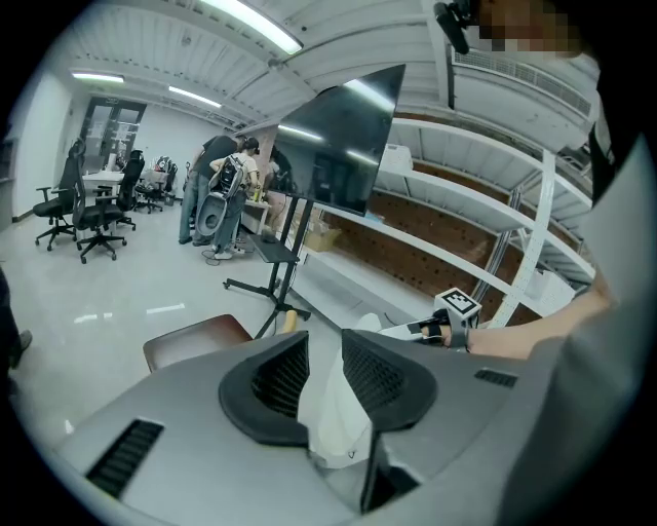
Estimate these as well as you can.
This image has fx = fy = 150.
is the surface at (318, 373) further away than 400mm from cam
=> yes
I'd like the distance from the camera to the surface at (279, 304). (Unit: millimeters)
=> The surface at (279, 304) sits about 1201mm away.
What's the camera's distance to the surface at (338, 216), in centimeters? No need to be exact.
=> 187cm, roughly.
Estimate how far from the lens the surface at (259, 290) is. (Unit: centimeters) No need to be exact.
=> Close to 133cm.
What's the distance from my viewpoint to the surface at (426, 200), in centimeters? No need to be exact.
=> 124cm from the camera.
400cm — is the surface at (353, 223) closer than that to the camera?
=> yes
